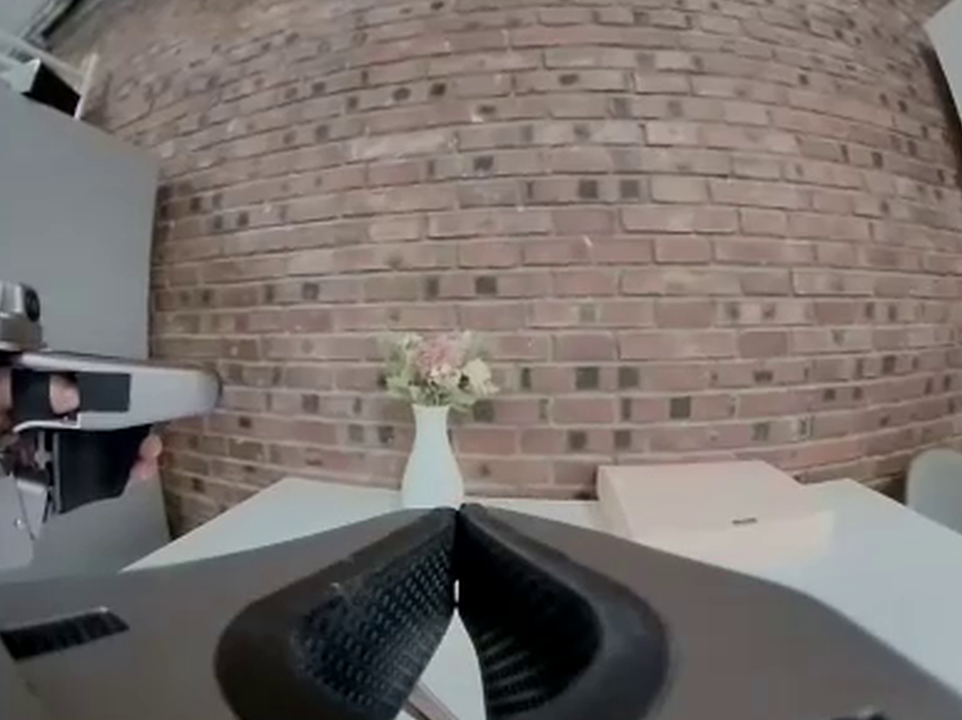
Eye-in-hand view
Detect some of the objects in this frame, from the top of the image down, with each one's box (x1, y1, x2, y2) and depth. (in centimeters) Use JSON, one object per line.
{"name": "white vase", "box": [401, 406, 464, 508], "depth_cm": 58.1}
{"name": "beige cardboard box", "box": [598, 461, 832, 568], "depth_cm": 42.7}

